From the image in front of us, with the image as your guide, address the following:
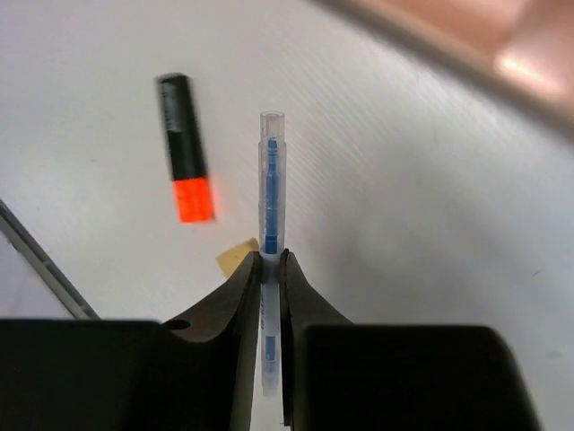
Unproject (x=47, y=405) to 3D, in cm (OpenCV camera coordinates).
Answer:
(-2.0, 1.6, 2.9)

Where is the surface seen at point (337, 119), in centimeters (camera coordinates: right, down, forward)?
(3.1, -6.2, 21.7)

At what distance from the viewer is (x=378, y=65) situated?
0.201 meters

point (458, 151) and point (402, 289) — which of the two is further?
point (402, 289)

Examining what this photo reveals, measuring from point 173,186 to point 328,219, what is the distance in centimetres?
11.8

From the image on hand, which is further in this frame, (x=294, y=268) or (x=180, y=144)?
(x=180, y=144)

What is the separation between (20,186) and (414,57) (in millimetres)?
383

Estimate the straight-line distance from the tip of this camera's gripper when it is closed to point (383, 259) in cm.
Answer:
10.5

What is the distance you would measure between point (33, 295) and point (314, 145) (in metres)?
0.361

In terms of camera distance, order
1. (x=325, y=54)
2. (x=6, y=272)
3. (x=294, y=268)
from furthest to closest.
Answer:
(x=6, y=272) > (x=325, y=54) > (x=294, y=268)

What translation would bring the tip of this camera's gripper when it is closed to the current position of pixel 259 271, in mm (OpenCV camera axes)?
(-4, 2, -18)

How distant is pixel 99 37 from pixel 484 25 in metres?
0.267

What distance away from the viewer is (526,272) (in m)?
0.198

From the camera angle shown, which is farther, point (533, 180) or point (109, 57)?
point (109, 57)

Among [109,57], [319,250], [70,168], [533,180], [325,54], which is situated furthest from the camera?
[70,168]

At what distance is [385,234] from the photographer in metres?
0.224

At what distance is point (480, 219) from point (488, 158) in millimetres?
35

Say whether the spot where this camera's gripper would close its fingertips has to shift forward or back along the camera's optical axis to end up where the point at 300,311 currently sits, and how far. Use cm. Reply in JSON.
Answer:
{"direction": "back", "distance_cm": 6.4}

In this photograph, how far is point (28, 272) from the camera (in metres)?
0.378

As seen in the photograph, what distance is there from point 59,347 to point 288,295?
6.7 centimetres

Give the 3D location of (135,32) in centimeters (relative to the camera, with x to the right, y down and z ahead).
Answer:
(-11.2, -13.9, 25.7)

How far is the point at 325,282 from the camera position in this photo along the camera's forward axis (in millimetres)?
249

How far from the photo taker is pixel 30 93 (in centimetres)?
31.5

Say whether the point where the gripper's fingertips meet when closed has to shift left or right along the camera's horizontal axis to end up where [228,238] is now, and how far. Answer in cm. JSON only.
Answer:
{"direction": "left", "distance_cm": 3.9}

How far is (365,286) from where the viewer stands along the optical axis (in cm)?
23.8

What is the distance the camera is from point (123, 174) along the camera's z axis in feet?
0.972

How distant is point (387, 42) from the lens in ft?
0.643
